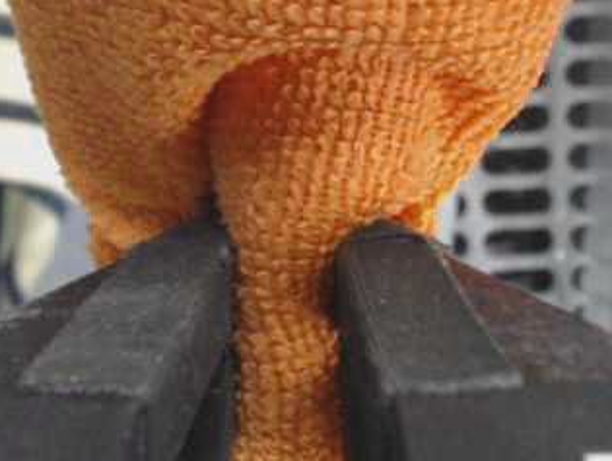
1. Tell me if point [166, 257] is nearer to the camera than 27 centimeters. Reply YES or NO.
YES
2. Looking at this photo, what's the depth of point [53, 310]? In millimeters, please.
112 millimeters
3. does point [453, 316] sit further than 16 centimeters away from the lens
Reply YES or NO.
NO
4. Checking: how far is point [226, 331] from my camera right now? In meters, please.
0.131 meters
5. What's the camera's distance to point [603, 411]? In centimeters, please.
9.0 centimeters
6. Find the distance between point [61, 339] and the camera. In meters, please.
0.102 meters
